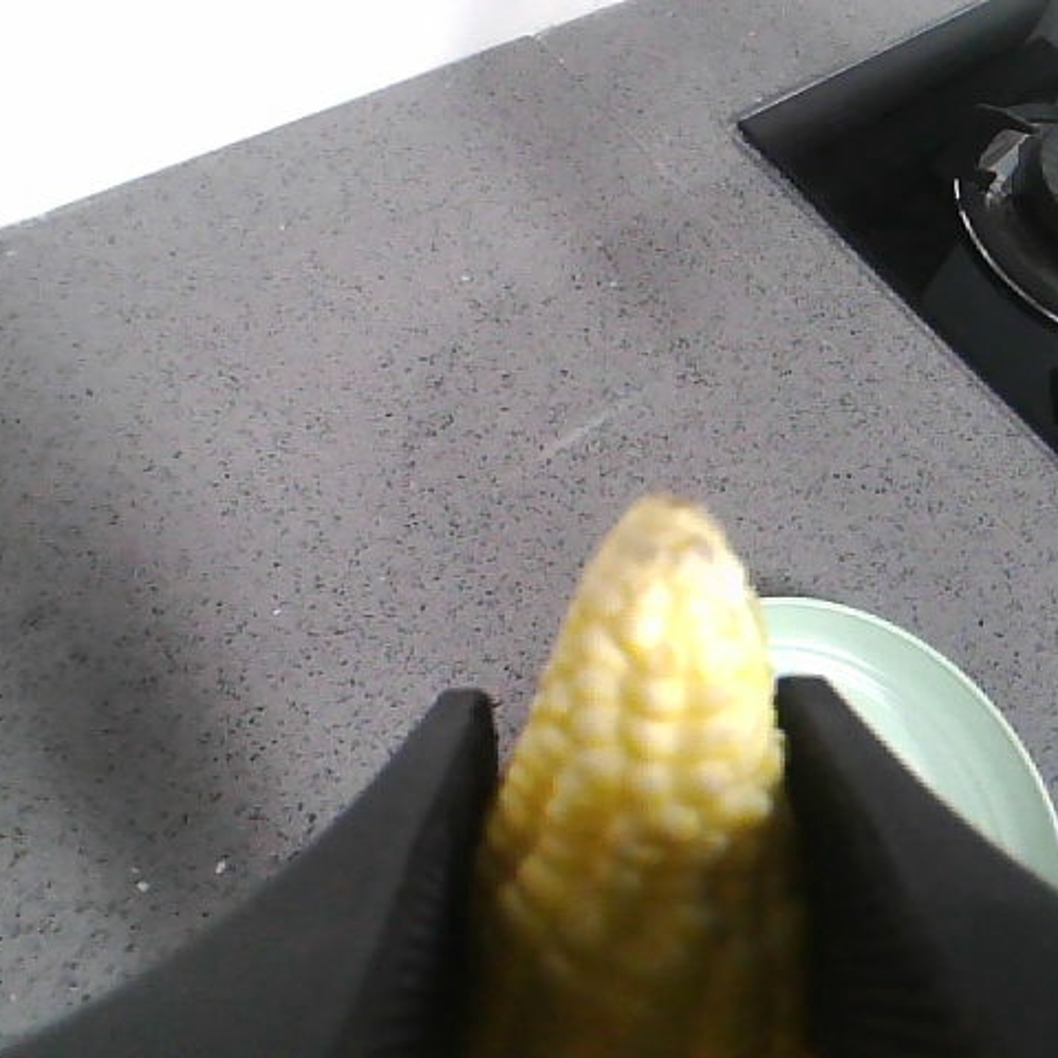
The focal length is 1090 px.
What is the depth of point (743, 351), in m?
0.543
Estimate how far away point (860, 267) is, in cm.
59.5
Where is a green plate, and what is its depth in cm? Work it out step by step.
Position in the image: (922, 706)
Edge pixels: (776, 598), (1057, 819)
Span in pixels = √((1057 - 776)² + (819 - 598)²) = 357 px
Real span ≈ 13.7 cm
Depth = focal length · real span / span in pixels = 1090 · 13.7 / 357 = 41.8 cm
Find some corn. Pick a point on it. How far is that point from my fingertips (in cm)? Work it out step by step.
Where the fingertips would meet: at (633, 748), depth ≈ 12.0 cm
Corn: at (638, 902), depth ≈ 8.6 cm
Ahead = object depth - fingertip depth = 8.6 - 12.0 = -3.4 cm
Right of the fingertips ≈ 0.0 cm
Down from the fingertips ≈ 0.3 cm
Distance = √(ahead² + right² + down²) = √((-3.4)² + 0.0² + 0.3²) = 3.4 cm
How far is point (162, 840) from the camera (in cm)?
36.6
